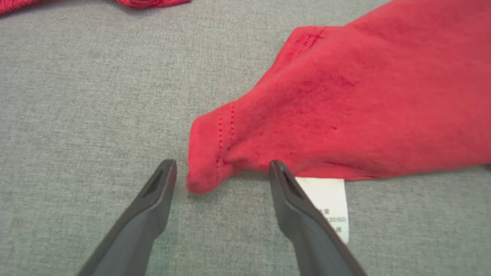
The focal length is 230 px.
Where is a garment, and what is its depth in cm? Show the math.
Position in the image: (383, 99)
Edge pixels: (349, 23), (358, 179)
Apparent span = sqrt((358 - 349)^2 + (179 - 23)^2) = 156 px
True span: about 8.3 cm
Depth = focal length * true span / apparent span = 230 * 8.3 / 156 = 12.2 cm
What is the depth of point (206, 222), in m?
0.109
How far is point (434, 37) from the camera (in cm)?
12.2
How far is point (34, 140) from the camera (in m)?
0.118
